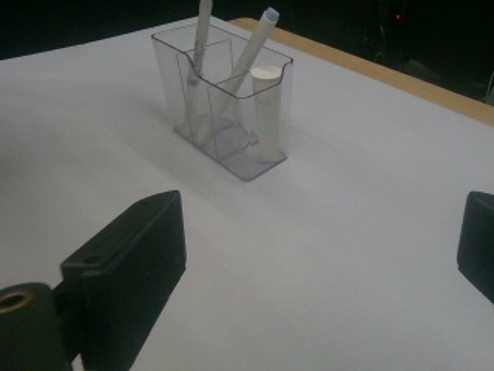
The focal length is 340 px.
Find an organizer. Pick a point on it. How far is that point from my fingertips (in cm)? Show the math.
Where the fingertips would meet: pixel (310, 204), depth ≈ 11.2 cm
Organizer: pixel (219, 121), depth ≈ 28.8 cm
Forward = object depth − fingertip depth = 28.8 − 11.2 = 17.6 cm
Right of the fingertips ≈ -6.4 cm
Down from the fingertips ≈ -6.1 cm
Distance = √(forward² + right² + down²) = √(17.6² + (-6.4)² + (-6.1)²) = 19.7 cm
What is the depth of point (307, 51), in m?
0.595
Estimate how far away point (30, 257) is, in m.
0.243
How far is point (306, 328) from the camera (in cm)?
21.4
